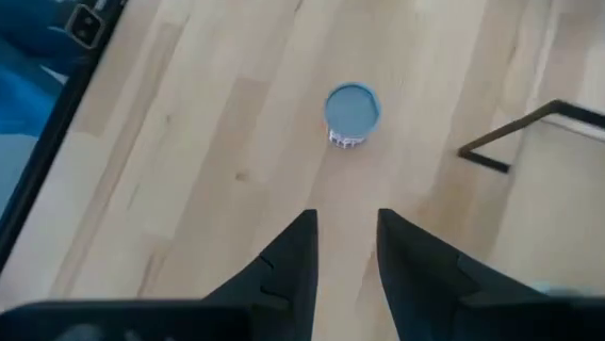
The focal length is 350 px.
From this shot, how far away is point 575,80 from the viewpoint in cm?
43.1

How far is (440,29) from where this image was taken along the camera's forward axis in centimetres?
45.2

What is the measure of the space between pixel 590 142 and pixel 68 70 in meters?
0.588

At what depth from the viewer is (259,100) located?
0.448 metres

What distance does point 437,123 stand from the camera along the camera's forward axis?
1.417 feet

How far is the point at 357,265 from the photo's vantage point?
410 mm

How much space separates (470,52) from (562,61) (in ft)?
0.392

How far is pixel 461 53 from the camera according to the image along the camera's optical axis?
1.461 ft

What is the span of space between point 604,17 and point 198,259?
61.0cm

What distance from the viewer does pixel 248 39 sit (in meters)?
0.463

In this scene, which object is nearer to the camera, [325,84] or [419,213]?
[419,213]

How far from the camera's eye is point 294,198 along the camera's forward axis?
0.426 meters

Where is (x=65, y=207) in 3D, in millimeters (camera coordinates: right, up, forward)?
(-300, -46, 440)

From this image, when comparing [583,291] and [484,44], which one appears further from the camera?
[484,44]

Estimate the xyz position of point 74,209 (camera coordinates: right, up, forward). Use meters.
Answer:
(-0.289, -0.049, 0.439)

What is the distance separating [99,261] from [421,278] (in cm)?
45.8

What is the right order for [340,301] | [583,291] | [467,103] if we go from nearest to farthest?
[583,291], [340,301], [467,103]

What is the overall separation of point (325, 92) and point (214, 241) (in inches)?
9.19

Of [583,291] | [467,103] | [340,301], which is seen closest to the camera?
[583,291]

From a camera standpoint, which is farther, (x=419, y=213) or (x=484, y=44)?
(x=484, y=44)

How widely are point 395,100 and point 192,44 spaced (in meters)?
0.281

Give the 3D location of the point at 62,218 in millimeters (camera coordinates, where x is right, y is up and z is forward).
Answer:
(-303, -61, 438)

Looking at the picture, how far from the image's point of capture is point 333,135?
403 mm
